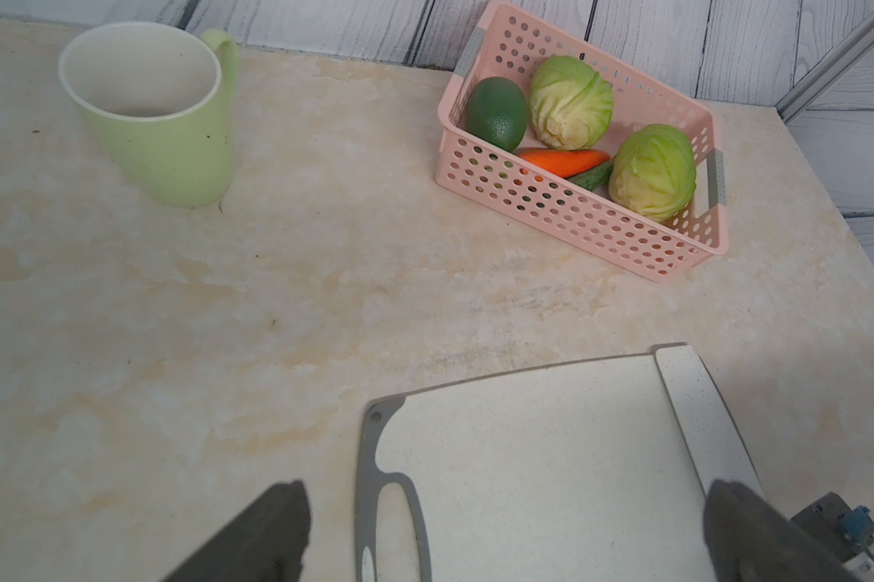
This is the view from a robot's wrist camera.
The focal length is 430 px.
If you rotated this photo by 180 degrees, would the cucumber be the lower of the two, compared with the green mug? No
After applying np.flipud to the image, which would appear higher, the green mug or the cucumber? The cucumber
I want to add a text label beside the cucumber on its side facing the gripper. Should it go to the right or left of the cucumber? Left
Switching this landscape shot to portrait by rotating it 90 degrees to the right, is the green mug below or above the cucumber? Above
If a lamp at the camera lit two equally pale objects, which would get less light, the cucumber or the green mug? The cucumber
Were the green mug exchanged with an item placed at the very middle of the picture, in which direction, right or left, would the item be carried? Left
